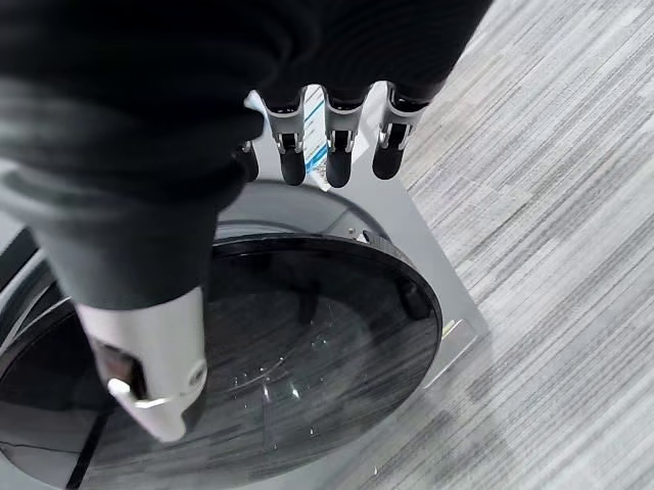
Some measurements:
The point at (476, 410) is at a depth of 21.0 inches.
The point at (447, 231) is at a depth of 29.3 inches.
The point at (27, 206) is at a depth of 1.9 inches.
